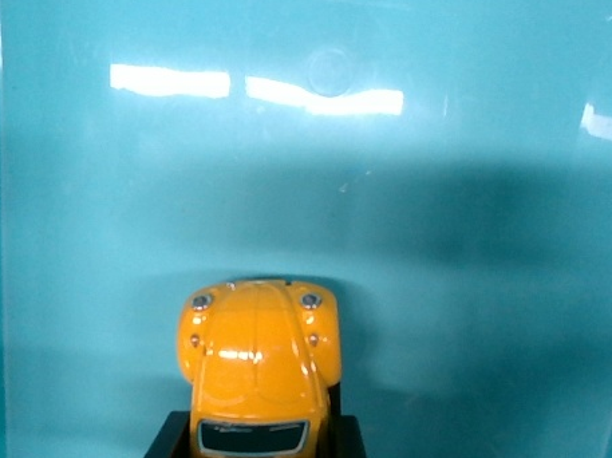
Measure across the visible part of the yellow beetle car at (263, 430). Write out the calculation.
True size ≈ 3.7 cm
Opposite edges: (190, 430), (327, 430)
Size in the image = 327 − 190 = 137 px
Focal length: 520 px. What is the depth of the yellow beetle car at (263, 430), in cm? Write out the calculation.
Depth = focal length × true size / size in the image = 520 × 3.7 / 137 = 14.0 cm
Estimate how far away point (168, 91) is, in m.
0.170
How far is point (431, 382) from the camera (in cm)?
18.1
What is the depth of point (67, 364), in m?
0.196
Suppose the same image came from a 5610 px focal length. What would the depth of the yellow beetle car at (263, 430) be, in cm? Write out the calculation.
Depth = focal length × true size / size in the image = 5610 × 3.7 / 137 = 151.5 cm
